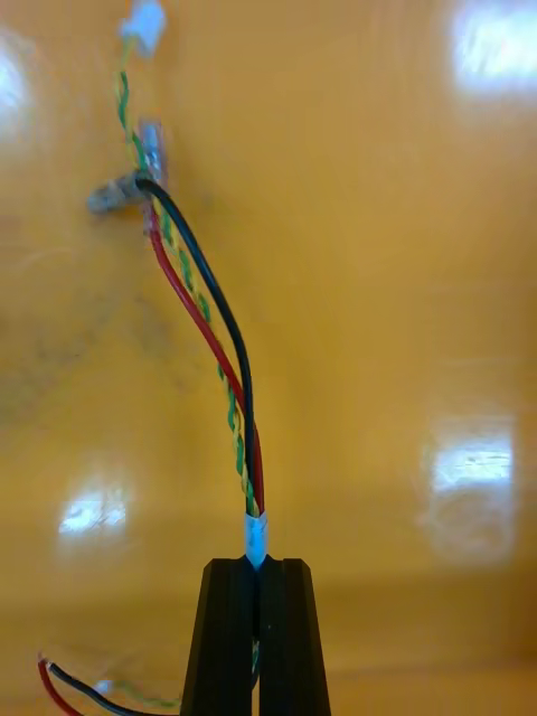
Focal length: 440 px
If you stretched a string from the spot at pixel (416, 615) straight to the spot at pixel (298, 490), how long would it be (cm)? Format: JSON -> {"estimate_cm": 6.6}
Between the spot at pixel (424, 123) and the spot at pixel (175, 582), which is nearer the lens? Format: JSON -> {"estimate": "spot at pixel (424, 123)"}
quick q: the spot at pixel (416, 615) under 7.2 centimeters from the cam? Format: JSON -> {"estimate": false}
How far does the camera sit from the spot at pixel (299, 139) (cm)? Format: JSON -> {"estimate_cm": 9.6}
Give the depth of the spot at pixel (93, 208) relative to the camera. Use cm. Format: JSON -> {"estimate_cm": 9.9}
